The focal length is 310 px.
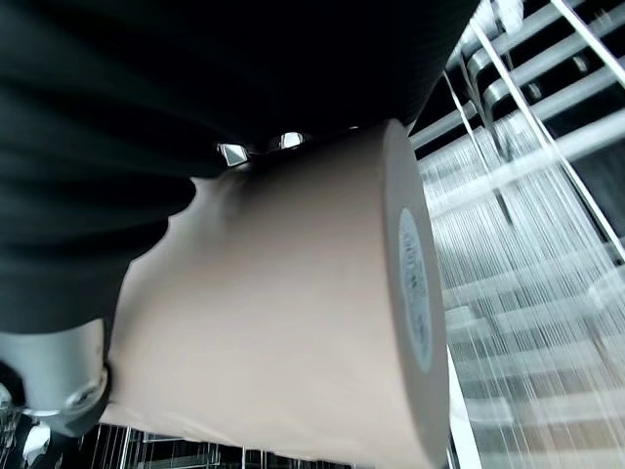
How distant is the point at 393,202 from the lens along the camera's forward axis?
0.069 m

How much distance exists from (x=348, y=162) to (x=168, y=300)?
5.8cm

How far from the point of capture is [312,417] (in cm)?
7.1

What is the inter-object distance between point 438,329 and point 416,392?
0.042 meters

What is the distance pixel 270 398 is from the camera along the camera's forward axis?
0.073 meters

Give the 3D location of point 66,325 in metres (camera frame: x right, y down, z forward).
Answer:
(-0.051, 0.016, 0.066)

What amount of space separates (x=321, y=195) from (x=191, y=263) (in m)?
0.038

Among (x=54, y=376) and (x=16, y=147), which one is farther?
(x=54, y=376)

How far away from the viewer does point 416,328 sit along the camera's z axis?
7.4cm

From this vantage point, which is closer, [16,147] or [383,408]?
[16,147]

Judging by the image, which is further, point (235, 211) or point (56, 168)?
point (235, 211)

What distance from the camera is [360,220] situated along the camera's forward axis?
65 mm

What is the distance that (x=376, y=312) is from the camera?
0.061 metres

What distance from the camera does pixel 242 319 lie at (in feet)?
0.238

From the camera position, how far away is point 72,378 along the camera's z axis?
0.250 feet

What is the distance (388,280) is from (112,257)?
0.184 feet

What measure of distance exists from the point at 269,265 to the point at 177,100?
3.8 centimetres

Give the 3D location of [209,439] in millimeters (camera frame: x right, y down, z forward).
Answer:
(-28, 58, 94)

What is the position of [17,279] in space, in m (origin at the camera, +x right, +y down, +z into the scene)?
(-0.051, 0.005, 0.055)

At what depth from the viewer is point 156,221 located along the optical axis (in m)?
0.067

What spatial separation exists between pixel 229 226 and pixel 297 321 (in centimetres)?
3.0
